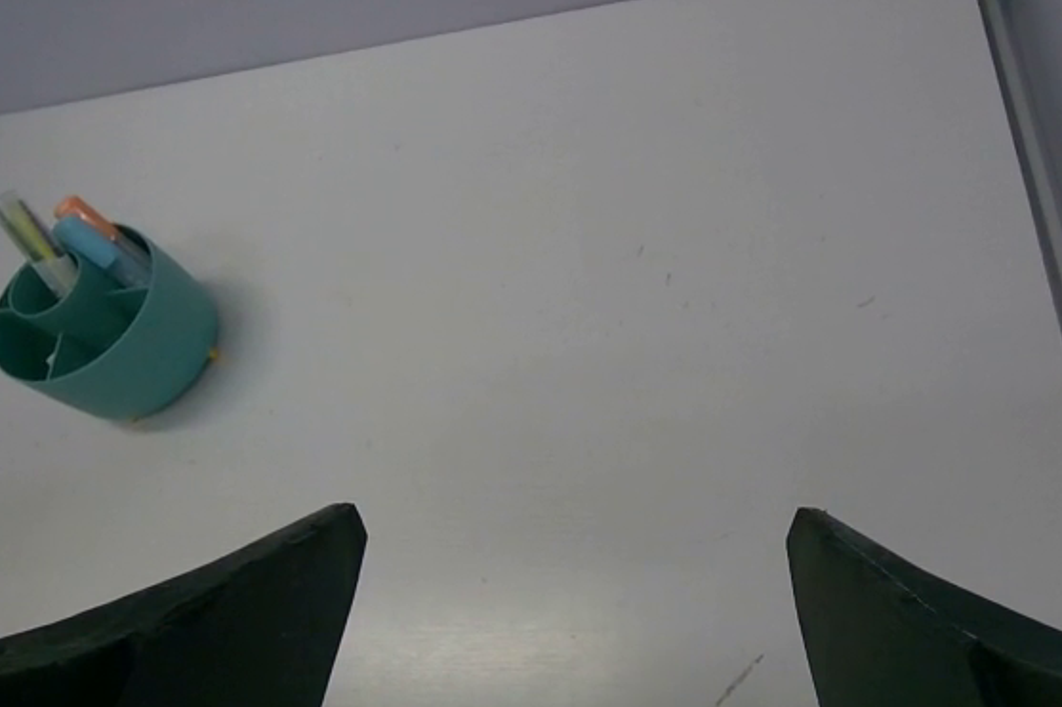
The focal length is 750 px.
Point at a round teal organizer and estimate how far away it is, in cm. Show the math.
Position in the image: (111, 349)
Edges: (54, 396), (161, 250)
Apparent size = sqrt((161 - 54)^2 + (396 - 250)^2) = 181 px
Real size ≈ 13.6 cm
Depth = focal length * real size / apparent size = 750 * 13.6 / 181 = 56.4 cm
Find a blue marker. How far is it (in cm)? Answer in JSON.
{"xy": [77, 235], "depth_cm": 56.9}
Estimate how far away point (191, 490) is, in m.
0.599
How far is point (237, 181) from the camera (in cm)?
72.9
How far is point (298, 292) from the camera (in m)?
0.656
